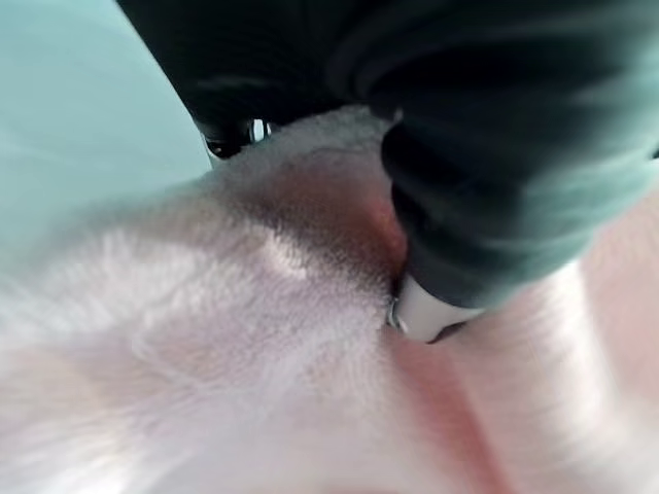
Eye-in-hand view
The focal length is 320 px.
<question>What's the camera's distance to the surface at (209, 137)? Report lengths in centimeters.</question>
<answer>Its depth is about 12.7 cm.</answer>
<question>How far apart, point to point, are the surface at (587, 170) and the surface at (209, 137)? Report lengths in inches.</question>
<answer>Best guess: 4.8 in.</answer>
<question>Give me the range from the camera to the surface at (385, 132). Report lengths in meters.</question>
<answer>It's roughly 0.105 m from the lens.</answer>
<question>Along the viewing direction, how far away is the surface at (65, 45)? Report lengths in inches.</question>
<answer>Its depth is about 6.7 in.</answer>
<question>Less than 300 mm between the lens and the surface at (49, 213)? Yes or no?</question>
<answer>Yes</answer>
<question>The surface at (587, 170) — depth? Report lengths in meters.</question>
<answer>0.059 m or so.</answer>
